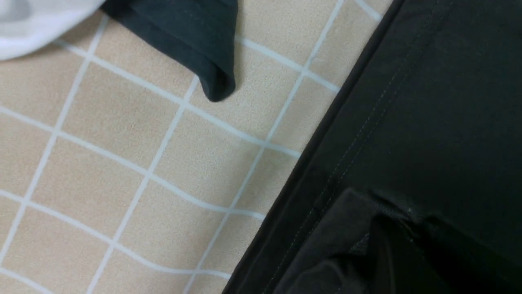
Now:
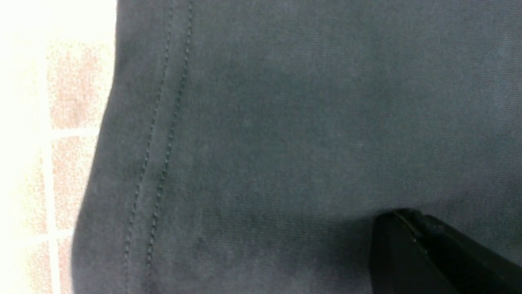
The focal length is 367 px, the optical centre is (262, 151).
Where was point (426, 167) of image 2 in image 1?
out of view
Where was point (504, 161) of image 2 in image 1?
out of view
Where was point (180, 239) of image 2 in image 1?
out of view
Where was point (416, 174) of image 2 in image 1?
out of view
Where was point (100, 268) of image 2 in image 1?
out of view
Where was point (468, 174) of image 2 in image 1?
out of view
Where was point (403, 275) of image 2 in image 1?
on the gripper
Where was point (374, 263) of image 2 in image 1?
on the gripper
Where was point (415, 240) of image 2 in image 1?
on the gripper
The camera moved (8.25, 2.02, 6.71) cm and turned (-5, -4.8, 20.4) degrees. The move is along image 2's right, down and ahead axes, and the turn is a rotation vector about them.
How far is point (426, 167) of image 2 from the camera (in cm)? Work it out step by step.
Same point in image 1: out of view, so can't triangulate
Depth by eye ~ 11.0 cm
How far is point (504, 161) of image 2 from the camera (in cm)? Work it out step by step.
Same point in image 1: out of view, so can't triangulate
Depth by eye ~ 11.7 cm
